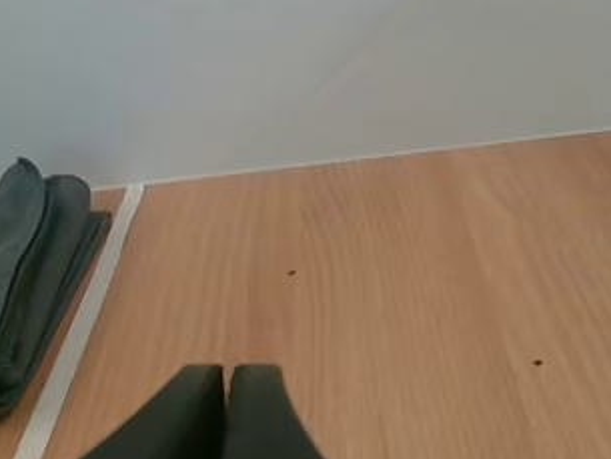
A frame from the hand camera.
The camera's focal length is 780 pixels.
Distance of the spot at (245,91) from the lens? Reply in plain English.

The camera sees the spot at (245,91) at a depth of 18.5 in.

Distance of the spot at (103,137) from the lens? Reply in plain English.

The camera sees the spot at (103,137) at a depth of 19.2 in.

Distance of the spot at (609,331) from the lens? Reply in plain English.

The camera sees the spot at (609,331) at a depth of 12.8 in.

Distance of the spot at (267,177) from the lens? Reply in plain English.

The camera sees the spot at (267,177) at a depth of 19.1 in.

